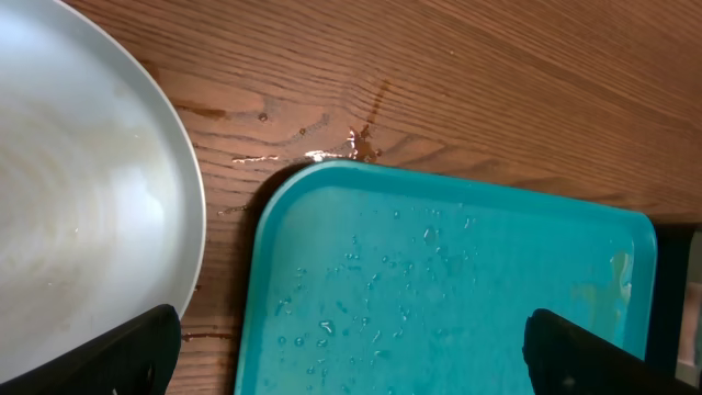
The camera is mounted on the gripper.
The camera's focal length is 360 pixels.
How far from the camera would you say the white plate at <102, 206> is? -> 0.161 m
